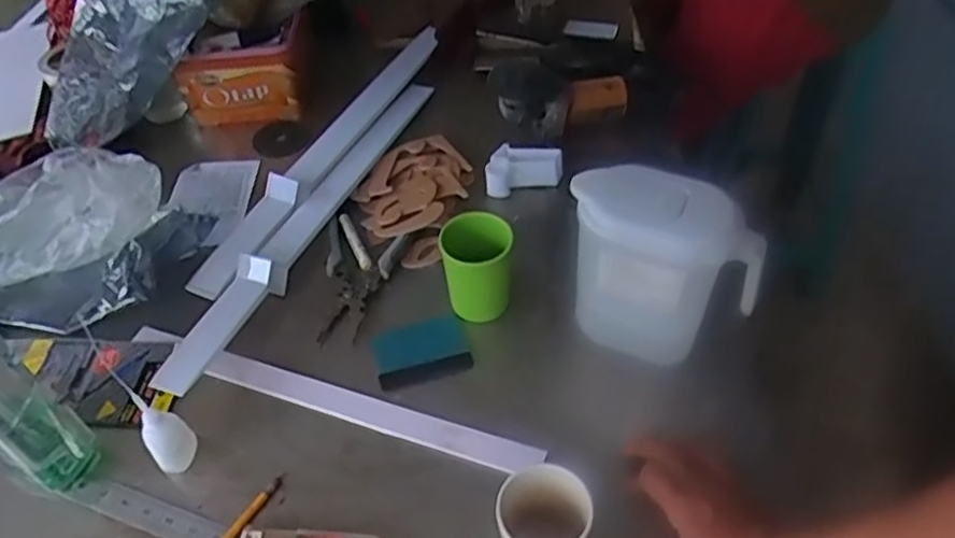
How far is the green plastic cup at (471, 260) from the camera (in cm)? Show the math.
Edges: (475, 210), (475, 323)
Real size ≈ 11.9 cm
Size in pixels = 323 − 210 = 113 px
Focal length ≈ 710 px
Distance from the camera = focal length × real size ÷ size in pixels = 710 × 11.9 ÷ 113 = 74.8 cm
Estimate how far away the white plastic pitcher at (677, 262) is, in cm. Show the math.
Edges: (664, 170), (664, 365)
Real size ≈ 19.3 cm
Size in pixels = 365 − 170 = 195 px
Distance from the camera = focal length × real size ÷ size in pixels = 710 × 19.3 ÷ 195 = 70.3 cm
